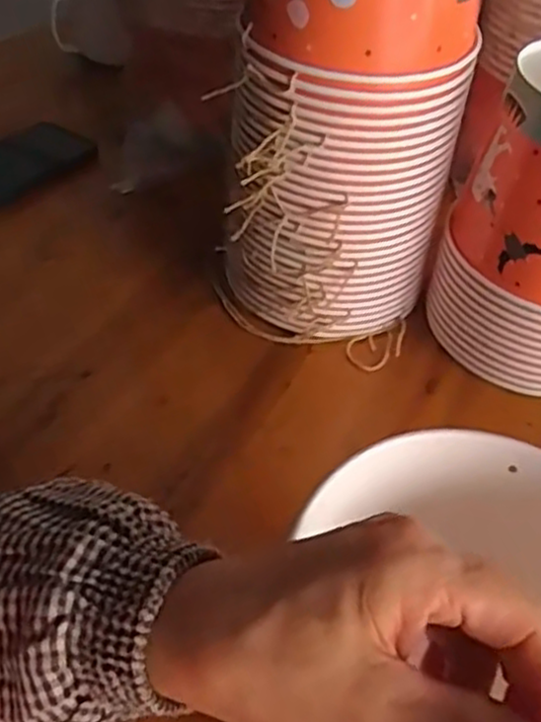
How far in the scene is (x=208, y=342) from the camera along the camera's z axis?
57.5cm

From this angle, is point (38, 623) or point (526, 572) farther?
point (526, 572)

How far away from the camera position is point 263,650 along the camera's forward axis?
21.0 cm

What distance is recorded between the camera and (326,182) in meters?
0.485

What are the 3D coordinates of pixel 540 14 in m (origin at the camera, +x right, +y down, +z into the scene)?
(0.215, -0.276, 0.571)

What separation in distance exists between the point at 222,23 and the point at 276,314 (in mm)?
293

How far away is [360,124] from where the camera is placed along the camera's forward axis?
0.457m

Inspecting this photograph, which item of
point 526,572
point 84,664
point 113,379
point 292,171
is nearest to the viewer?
point 84,664

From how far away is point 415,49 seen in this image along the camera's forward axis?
426 millimetres

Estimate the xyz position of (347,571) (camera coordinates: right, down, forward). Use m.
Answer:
(0.022, 0.058, 0.213)

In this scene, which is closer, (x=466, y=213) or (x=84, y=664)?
(x=84, y=664)

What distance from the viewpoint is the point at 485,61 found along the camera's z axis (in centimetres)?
65.0

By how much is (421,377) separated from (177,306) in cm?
20.4

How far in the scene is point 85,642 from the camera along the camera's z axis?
22.8cm

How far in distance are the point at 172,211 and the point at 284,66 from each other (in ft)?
0.897

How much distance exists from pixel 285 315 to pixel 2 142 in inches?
13.71

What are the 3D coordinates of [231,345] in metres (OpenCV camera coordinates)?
(-0.029, -0.013, 0.572)

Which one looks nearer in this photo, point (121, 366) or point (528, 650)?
point (528, 650)

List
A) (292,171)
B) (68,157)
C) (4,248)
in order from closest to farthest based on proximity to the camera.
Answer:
(292,171)
(4,248)
(68,157)

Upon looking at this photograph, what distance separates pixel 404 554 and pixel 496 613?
3.1cm

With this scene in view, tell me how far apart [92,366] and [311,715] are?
0.377 meters

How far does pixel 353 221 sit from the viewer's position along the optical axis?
0.504 meters

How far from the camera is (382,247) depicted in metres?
0.539
